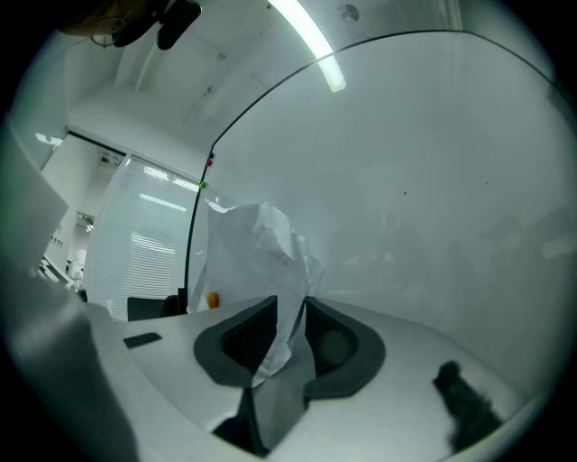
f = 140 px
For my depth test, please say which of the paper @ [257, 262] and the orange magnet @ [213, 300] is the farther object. The orange magnet
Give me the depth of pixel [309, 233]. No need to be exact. 13 centimeters
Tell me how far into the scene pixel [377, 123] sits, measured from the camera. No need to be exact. 11 centimeters
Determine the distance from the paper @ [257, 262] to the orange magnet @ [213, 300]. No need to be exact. 12 centimeters
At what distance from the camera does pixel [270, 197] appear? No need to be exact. 17 centimeters
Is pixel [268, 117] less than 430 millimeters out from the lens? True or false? True
